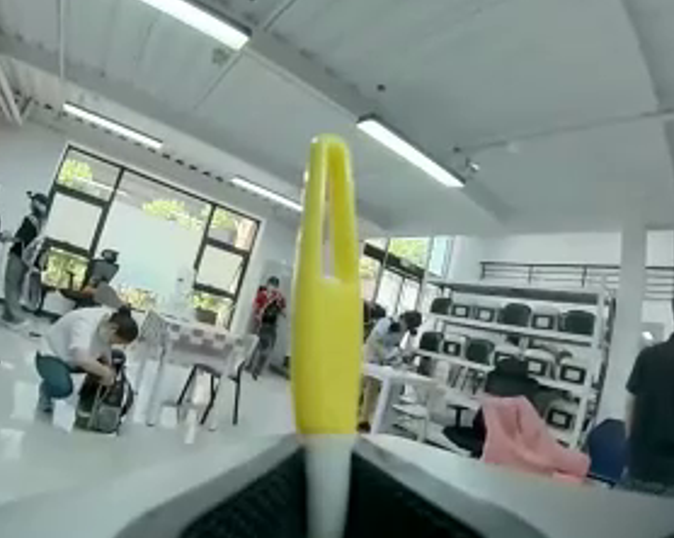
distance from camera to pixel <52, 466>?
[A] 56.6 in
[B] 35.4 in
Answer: A
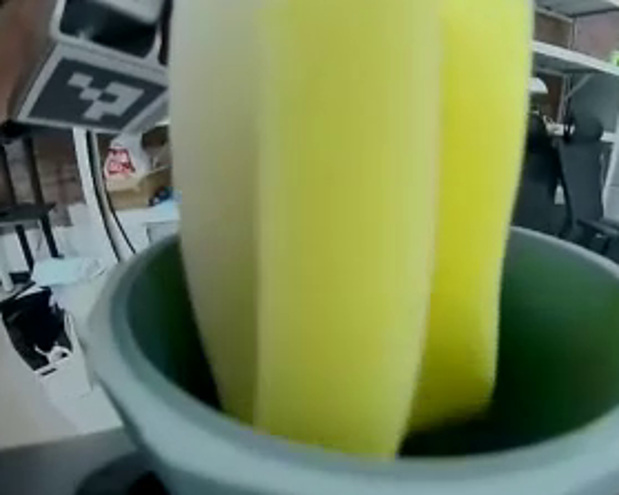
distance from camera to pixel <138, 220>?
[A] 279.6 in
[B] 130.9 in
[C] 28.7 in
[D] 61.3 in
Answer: D
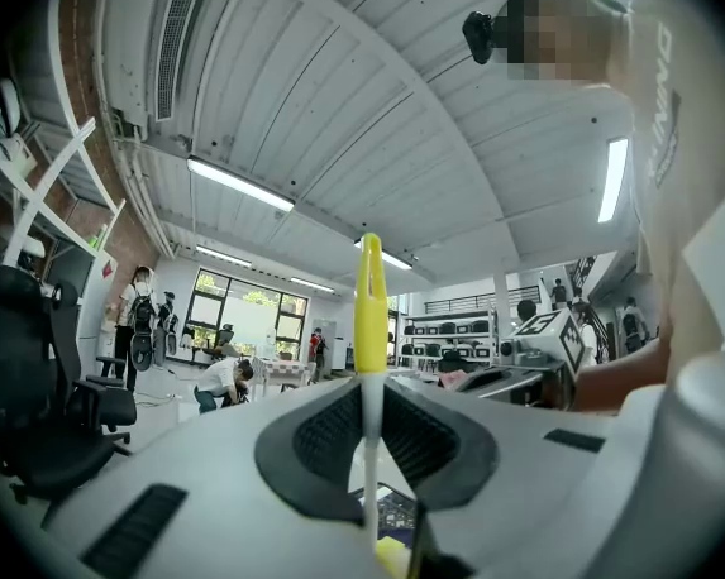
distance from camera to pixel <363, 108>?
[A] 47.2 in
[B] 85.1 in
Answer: A
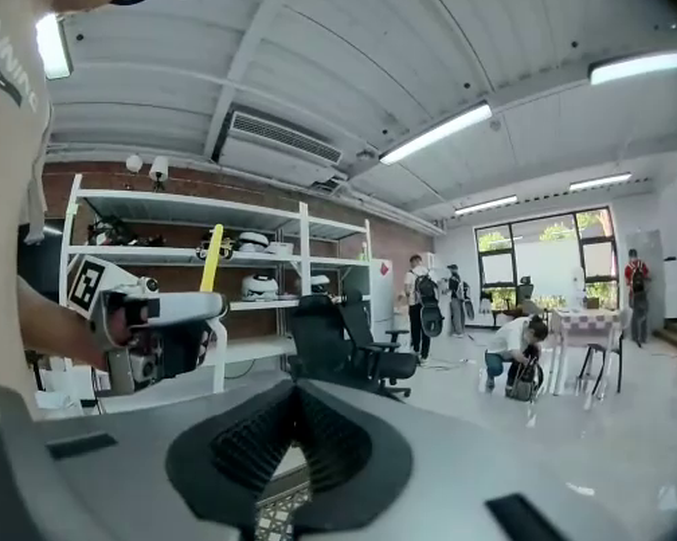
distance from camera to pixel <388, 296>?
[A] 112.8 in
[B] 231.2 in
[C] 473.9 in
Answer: A
